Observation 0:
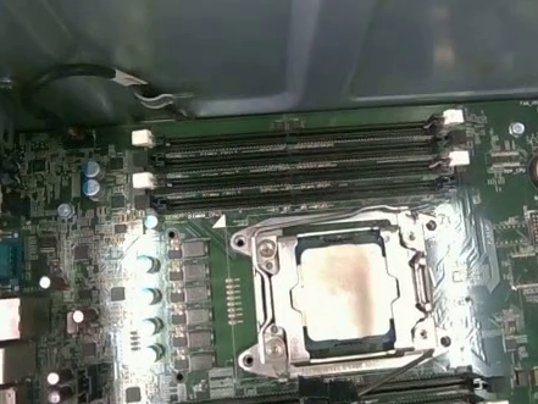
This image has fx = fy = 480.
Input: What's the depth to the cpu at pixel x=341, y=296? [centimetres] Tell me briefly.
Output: I'd say 22 centimetres.
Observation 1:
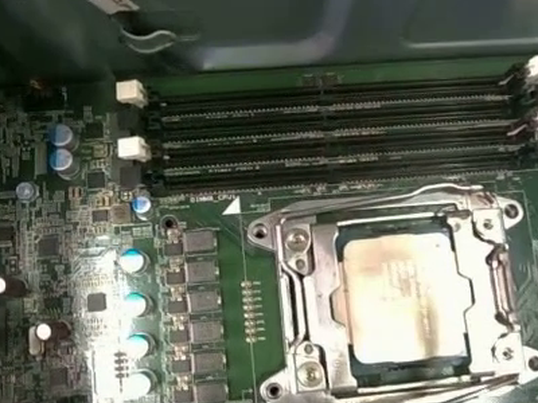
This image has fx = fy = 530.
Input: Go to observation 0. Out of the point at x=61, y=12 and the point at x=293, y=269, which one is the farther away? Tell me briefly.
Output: The point at x=293, y=269.
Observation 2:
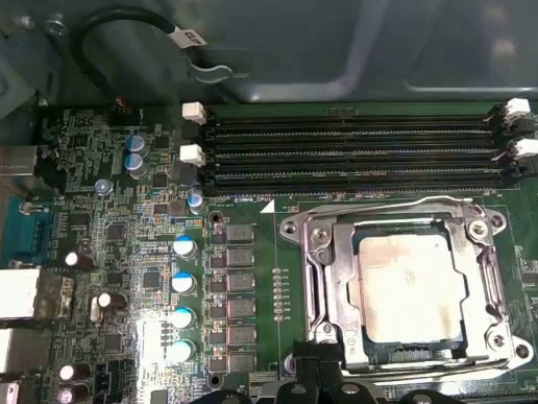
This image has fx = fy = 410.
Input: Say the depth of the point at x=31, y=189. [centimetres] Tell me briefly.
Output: The point at x=31, y=189 sits about 18 centimetres away.
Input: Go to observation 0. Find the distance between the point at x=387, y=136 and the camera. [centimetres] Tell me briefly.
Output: Looks like 24 centimetres.
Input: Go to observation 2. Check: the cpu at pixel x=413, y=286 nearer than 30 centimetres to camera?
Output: yes
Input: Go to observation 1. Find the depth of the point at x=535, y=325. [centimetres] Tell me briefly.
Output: Roughly 19 centimetres.
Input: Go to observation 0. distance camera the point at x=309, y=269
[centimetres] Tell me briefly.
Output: 23 centimetres.
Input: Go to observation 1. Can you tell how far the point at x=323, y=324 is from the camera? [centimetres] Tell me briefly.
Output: 18 centimetres from the camera.
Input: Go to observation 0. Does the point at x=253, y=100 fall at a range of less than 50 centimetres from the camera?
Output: yes
